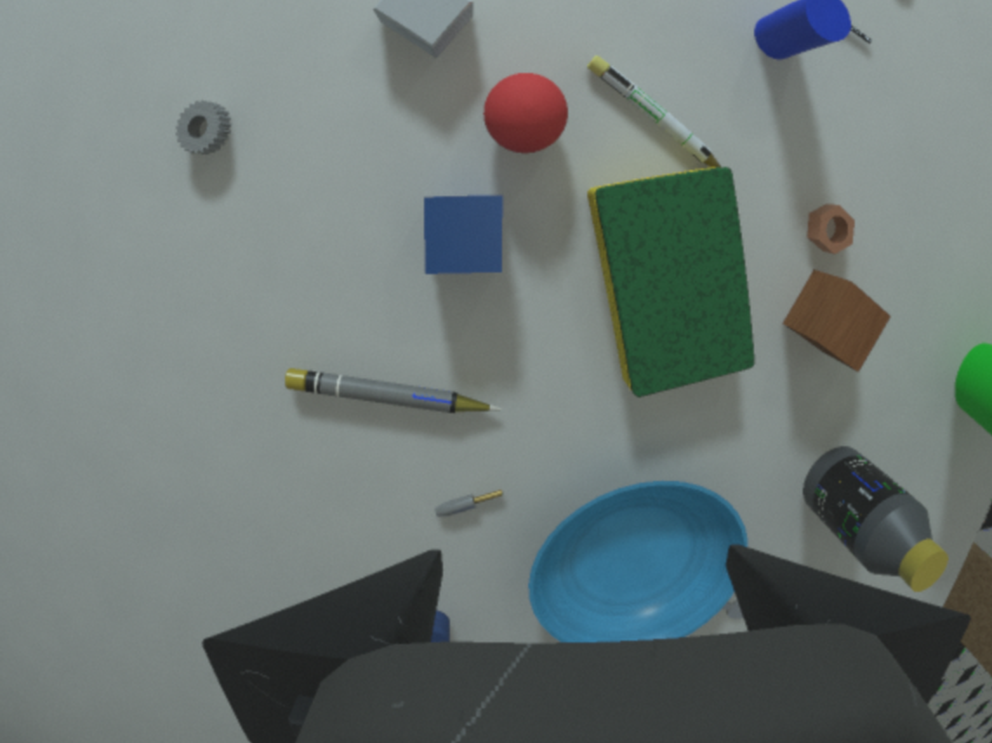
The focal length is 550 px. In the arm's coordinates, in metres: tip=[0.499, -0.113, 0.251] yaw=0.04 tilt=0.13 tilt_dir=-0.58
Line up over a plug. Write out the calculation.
Plug: at (464, 504)
Where the gripper would land: (521, 333)
Error right in the picture ≈ -0.036 m
Error up in the picture ≈ -0.101 m
Picture right, in the arm's axes = (cos(yaw), sin(yaw)) = (cos(0.04), sin(0.04)) = (0.999, 0.040)
Picture up, in the arm's axes = (-sin(yaw), cos(yaw)) = (-0.040, 0.999)
Move = error right × picture right + error up × picture up = -0.036 × (0.999, 0.040) + (-0.101) × (-0.040, 0.999) = (-0.032, -0.102) m
New position = tip + move = (0.499, -0.113) + (-0.032, -0.102) = (0.467, -0.215) m
Length of the move = √((-0.032)² + (-0.102)²) = 0.107 m
Already lined up (within 0.02 m)? 0.107 ≥ 0.02, so no
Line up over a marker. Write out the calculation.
Marker: at (383, 391)
Where the gripper would land: (521, 333)
Error right in the picture ≈ -0.075 m
Error up in the picture ≈ -0.026 m
Picture right, in the arm's axes = (cos(yaw), sin(yaw)) = (cos(0.04), sin(0.04)) = (0.999, 0.040)
Picture up, in the arm's axes = (-sin(yaw), cos(yaw)) = (-0.040, 0.999)
Move = error right × picture right + error up × picture up = -0.075 × (0.999, 0.040) + (-0.026) × (-0.040, 0.999) = (-0.074, -0.029) m
New position = tip + move = (0.499, -0.113) + (-0.074, -0.029) = (0.425, -0.142) m
Length of the move = √((-0.074)² + (-0.029)²) = 0.079 m
Already lined up (within 0.02 m)? 0.079 ≥ 0.02, so no
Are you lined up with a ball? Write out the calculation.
Ball: at (525, 113)
Where the gripper would land: (521, 333)
Error right in the picture ≈ -0.001 m
Error up in the picture ≈ 0.111 m
Picture right, in the arm's axes = (cos(yaw), sin(yaw)) = (cos(0.04), sin(0.04)) = (0.999, 0.040)
Picture up, in the arm's axes = (-sin(yaw), cos(yaw)) = (-0.040, 0.999)
Move = error right × picture right + error up × picture up = -0.001 × (0.999, 0.040) + 0.111 × (-0.040, 0.999) = (-0.005, 0.111) m
New position = tip + move = (0.499, -0.113) + (-0.005, 0.111) = (0.494, -0.002) m
Length of the move = √((-0.005)² + 0.111²) = 0.111 m
Lined up (within 0.02 m)? 0.111 ≥ 0.02, so no
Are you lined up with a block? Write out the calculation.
Block: at (462, 235)
Where the gripper would land: (521, 333)
Error right in the picture ≈ -0.028 m
Error up in the picture ≈ 0.056 m
Picture right, in the arm's axes = (cos(yaw), sin(yaw)) = (cos(0.04), sin(0.04)) = (0.999, 0.040)
Picture up, in the arm's axes = (-sin(yaw), cos(yaw)) = (-0.040, 0.999)
Move = error right × picture right + error up × picture up = -0.028 × (0.999, 0.040) + 0.056 × (-0.040, 0.999) = (-0.030, 0.055) m
New position = tip + move = (0.499, -0.113) + (-0.030, 0.055) = (0.469, -0.058) m
Length of the move = √((-0.030)² + 0.055²) = 0.063 m
Lined up (within 0.02 m)? 0.063 ≥ 0.02, so no
